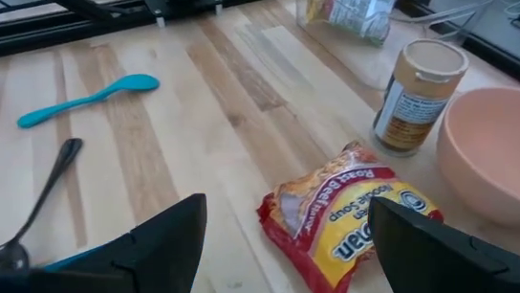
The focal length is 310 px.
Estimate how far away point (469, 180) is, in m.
0.254
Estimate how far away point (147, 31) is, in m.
0.526
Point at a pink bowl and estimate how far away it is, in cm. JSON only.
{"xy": [501, 147], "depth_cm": 33.0}
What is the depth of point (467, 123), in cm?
32.4
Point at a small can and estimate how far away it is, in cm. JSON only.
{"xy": [430, 67], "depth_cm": 28.4}
